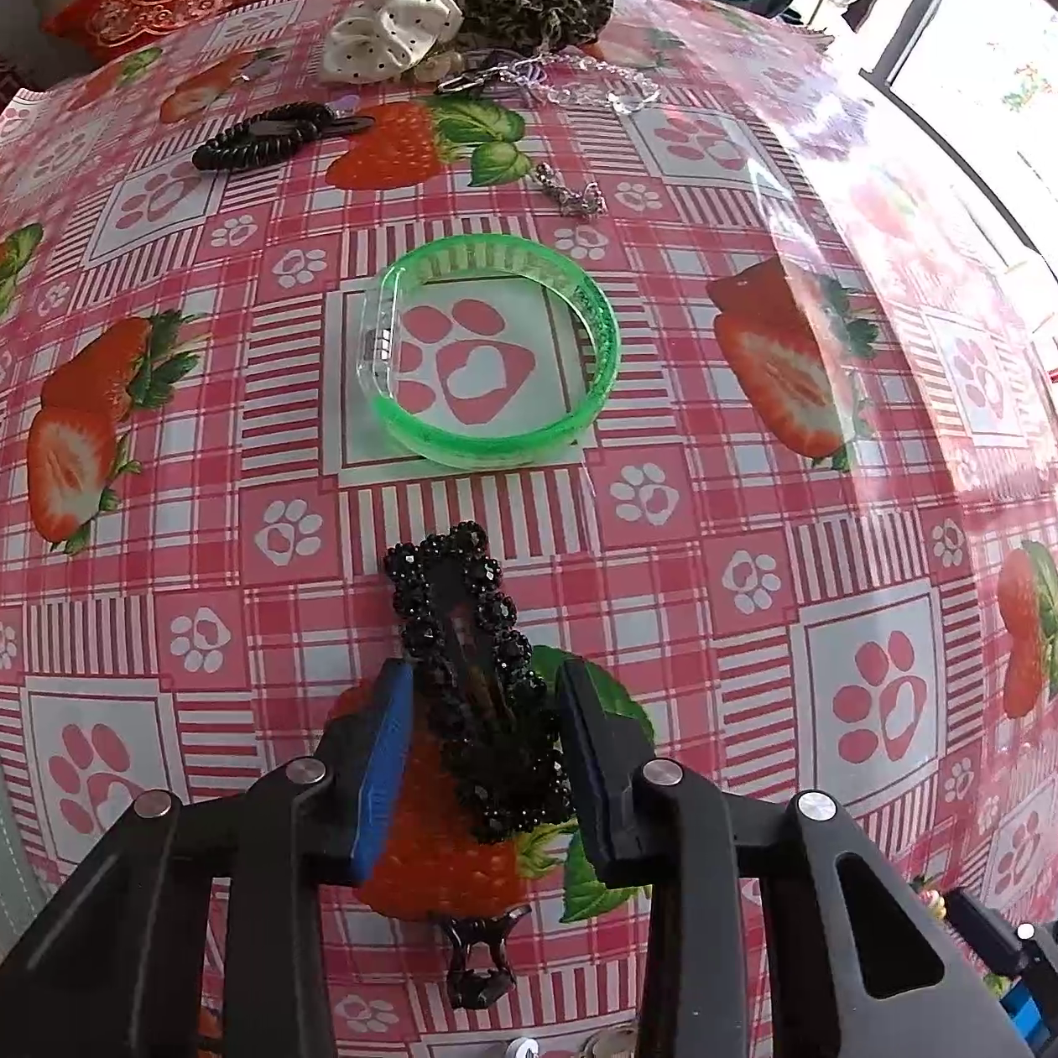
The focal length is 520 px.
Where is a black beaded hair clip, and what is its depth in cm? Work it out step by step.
Location: (491, 711)
Edge pixels: (424, 703), (529, 665)
Apparent span = √((529 - 424)² + (703 - 665)²) = 112 px
Real span ≈ 2.7 cm
Distance from the camera = focal length × real span / apparent span = 520 × 2.7 / 112 = 12.5 cm
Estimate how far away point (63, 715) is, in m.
0.121
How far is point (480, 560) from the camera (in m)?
0.130
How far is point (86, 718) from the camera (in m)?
0.121
